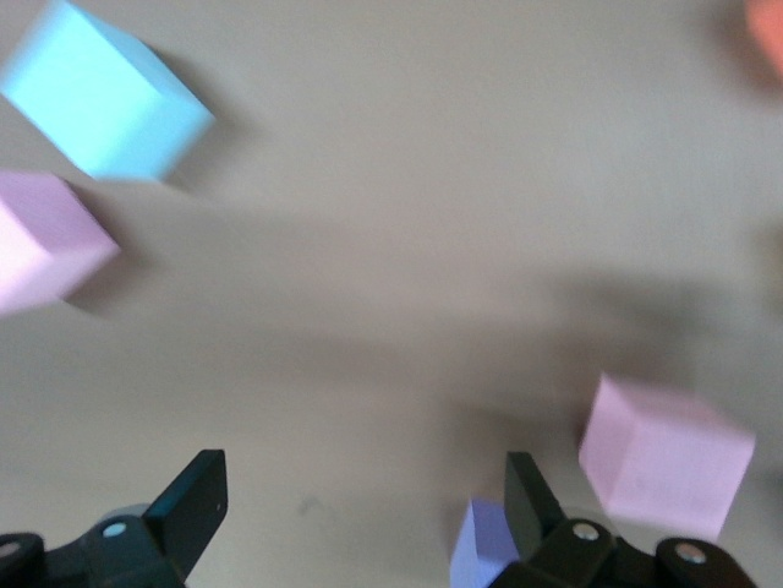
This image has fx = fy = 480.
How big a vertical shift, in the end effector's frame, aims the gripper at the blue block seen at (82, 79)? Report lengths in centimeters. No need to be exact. 17 cm up
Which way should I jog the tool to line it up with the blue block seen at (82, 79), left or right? left
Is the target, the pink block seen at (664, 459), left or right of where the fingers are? right
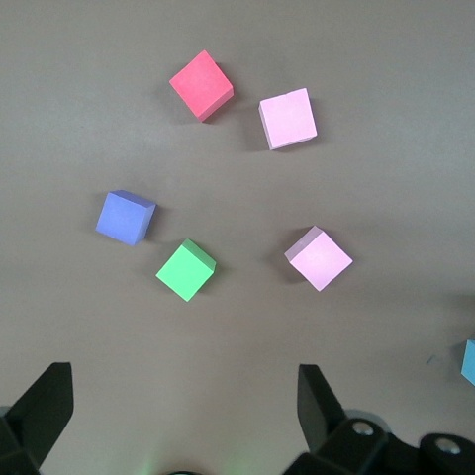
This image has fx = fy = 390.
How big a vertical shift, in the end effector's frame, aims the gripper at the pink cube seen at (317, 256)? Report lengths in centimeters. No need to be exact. 1 cm up
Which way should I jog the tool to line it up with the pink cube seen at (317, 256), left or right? right
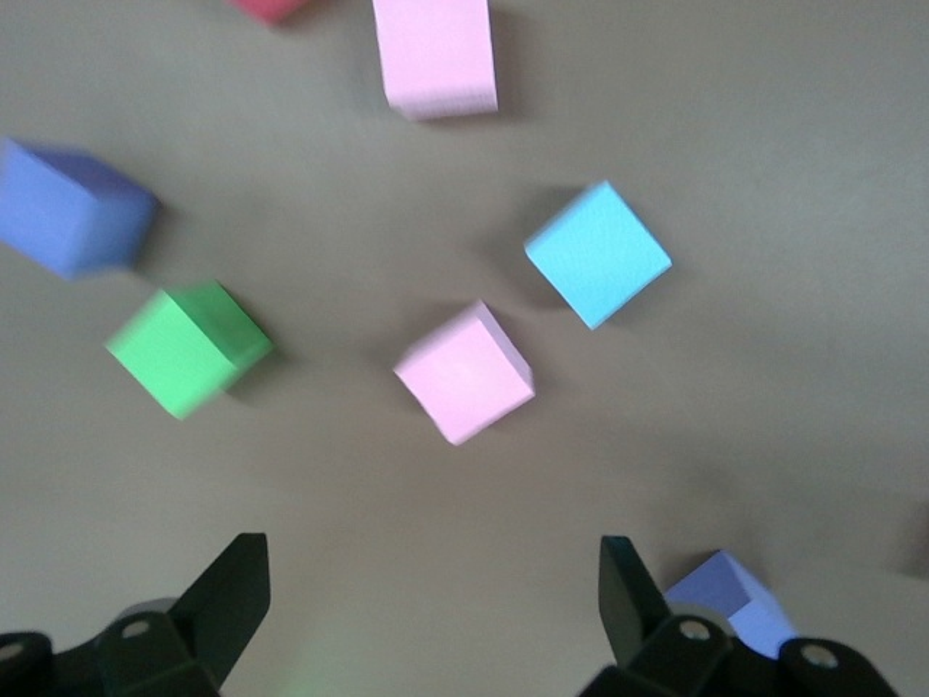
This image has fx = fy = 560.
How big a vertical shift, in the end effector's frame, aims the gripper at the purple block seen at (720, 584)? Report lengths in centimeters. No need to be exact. 13 cm down
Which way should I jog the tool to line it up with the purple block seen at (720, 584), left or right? right
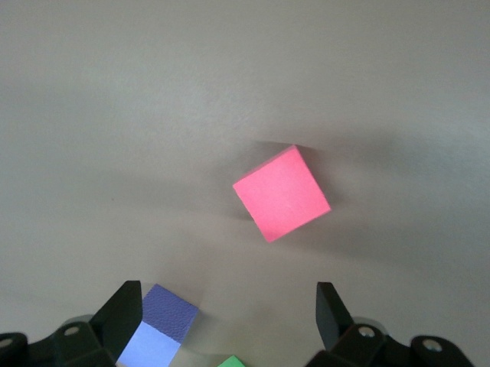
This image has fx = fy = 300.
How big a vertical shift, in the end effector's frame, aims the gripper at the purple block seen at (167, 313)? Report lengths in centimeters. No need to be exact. 9 cm down
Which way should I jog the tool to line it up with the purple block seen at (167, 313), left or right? left
